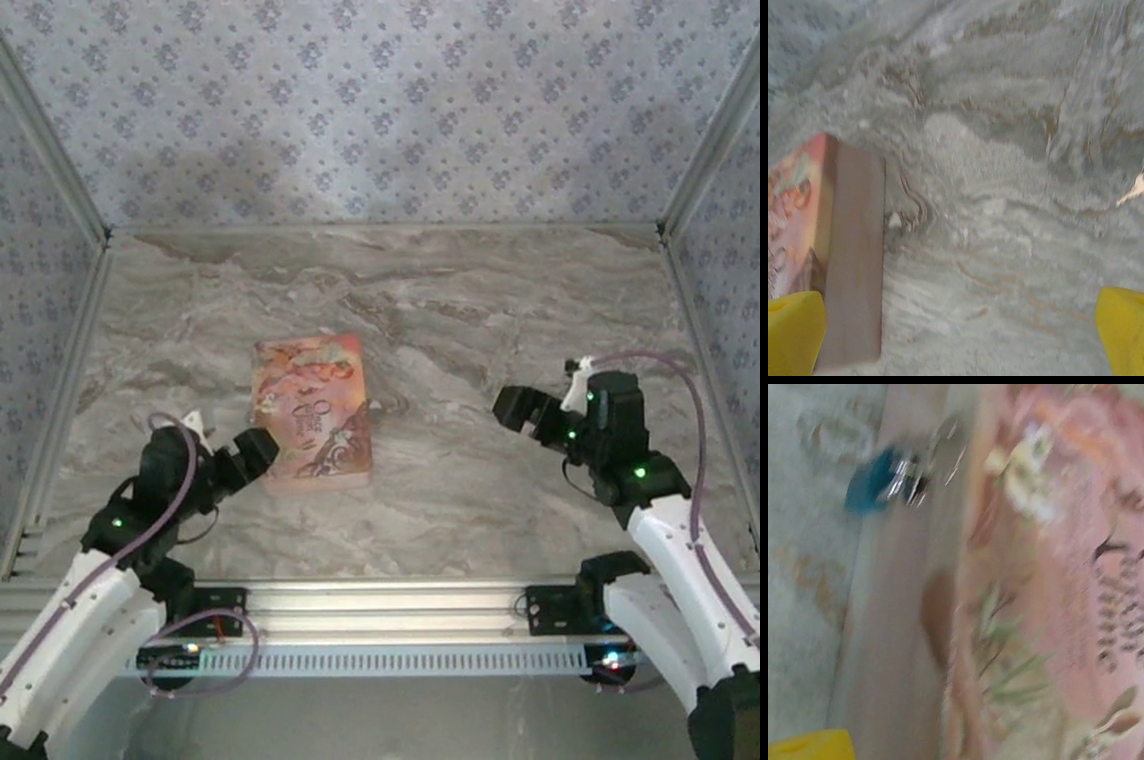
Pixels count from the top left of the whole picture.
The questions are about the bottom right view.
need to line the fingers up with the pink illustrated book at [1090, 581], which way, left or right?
right
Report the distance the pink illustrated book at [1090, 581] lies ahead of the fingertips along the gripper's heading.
6.5 cm
